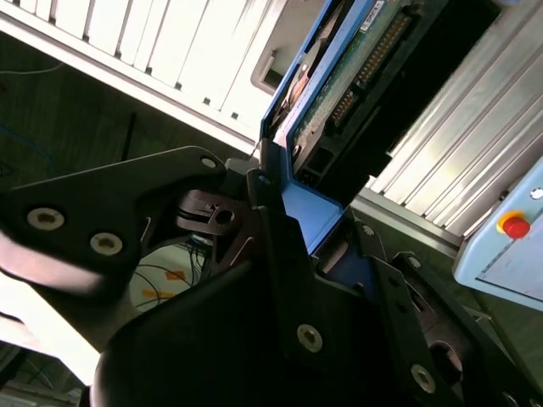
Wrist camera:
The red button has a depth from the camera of 442 millimeters.
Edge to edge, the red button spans 29 millimeters.
